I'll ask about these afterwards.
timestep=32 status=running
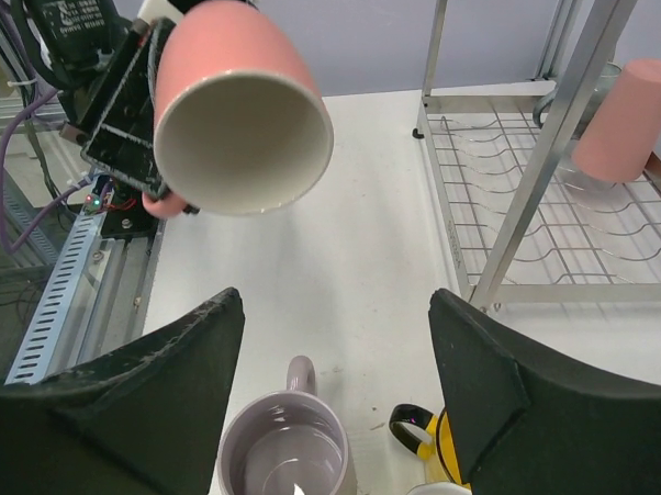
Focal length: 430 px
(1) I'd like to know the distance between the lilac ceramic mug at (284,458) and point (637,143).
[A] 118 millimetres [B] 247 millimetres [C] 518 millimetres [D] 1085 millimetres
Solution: [C]
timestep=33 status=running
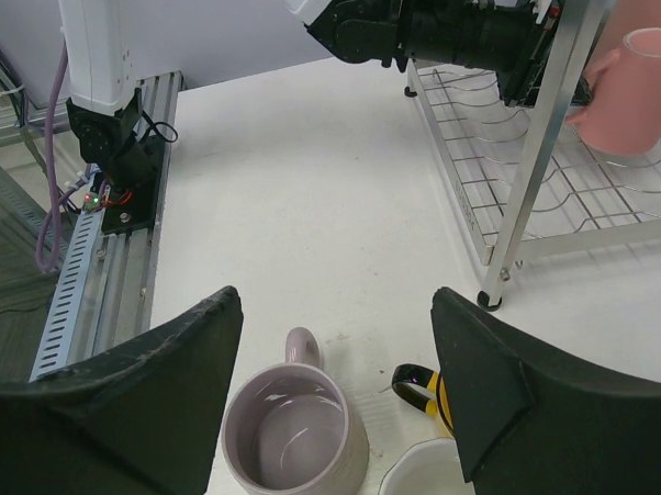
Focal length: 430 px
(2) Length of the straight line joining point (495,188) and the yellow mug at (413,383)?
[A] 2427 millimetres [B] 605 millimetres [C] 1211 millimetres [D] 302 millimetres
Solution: [D]
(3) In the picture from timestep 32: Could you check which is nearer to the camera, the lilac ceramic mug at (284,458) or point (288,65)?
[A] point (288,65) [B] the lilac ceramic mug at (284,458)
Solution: [A]
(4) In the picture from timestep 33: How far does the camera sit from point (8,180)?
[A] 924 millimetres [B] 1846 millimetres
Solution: [A]
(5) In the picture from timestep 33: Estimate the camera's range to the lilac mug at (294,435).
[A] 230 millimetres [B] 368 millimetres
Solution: [B]
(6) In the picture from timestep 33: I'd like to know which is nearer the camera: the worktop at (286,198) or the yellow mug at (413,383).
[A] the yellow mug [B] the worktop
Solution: [A]
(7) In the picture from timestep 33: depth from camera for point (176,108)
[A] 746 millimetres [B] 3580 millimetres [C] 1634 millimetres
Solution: [A]
